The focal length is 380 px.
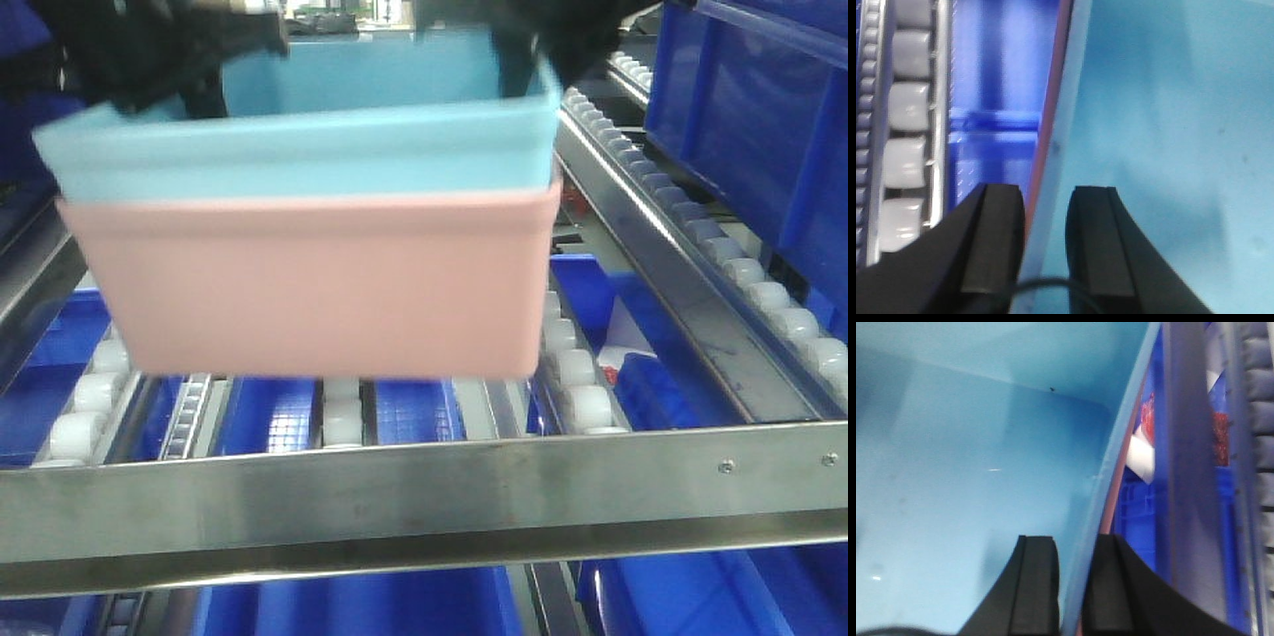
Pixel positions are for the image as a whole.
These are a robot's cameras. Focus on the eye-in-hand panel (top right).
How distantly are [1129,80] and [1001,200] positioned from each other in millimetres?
140

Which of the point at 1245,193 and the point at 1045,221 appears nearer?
the point at 1045,221

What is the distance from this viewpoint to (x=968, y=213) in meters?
0.10

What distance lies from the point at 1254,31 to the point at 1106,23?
0.302 feet

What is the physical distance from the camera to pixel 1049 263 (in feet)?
0.76

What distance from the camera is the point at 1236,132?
0.733ft

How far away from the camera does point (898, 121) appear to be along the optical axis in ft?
0.93

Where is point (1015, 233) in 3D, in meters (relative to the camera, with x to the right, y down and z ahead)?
(-0.013, 0.020, 0.099)

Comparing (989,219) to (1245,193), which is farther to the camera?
(1245,193)

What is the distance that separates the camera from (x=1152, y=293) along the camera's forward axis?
0.07m

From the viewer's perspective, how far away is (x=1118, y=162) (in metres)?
0.21

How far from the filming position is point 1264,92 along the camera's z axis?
23.7cm

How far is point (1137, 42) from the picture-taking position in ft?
0.75

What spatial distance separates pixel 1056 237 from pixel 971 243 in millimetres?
152

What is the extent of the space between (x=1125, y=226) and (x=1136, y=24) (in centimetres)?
17.0

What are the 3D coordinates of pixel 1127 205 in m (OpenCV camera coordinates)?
(0.036, 0.028, 0.228)
